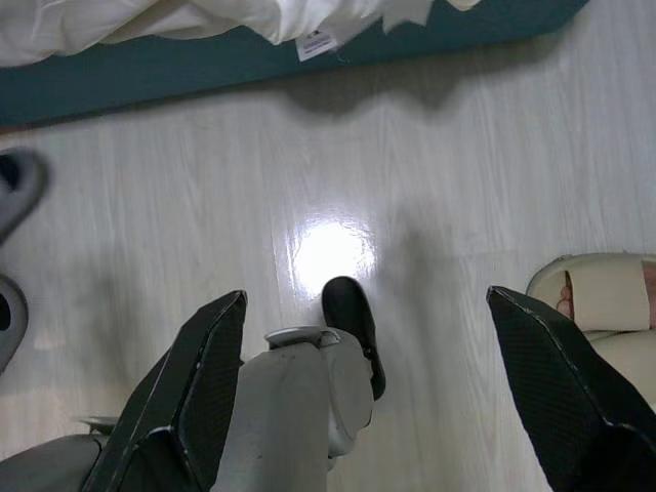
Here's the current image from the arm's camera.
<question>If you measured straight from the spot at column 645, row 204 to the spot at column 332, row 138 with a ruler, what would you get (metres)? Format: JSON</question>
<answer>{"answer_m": 0.463}</answer>
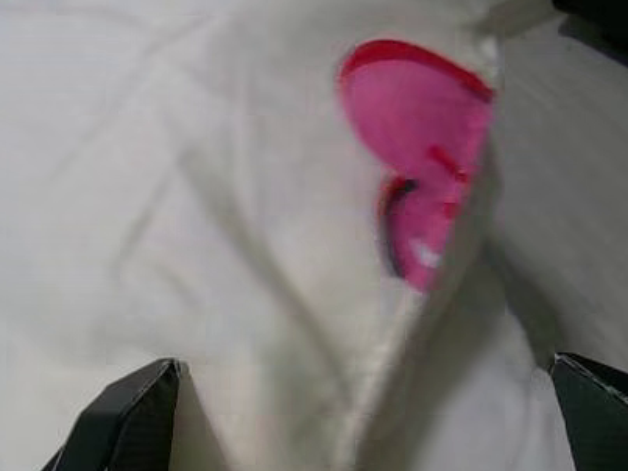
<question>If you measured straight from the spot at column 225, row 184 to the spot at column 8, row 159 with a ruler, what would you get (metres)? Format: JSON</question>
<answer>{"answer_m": 0.054}</answer>
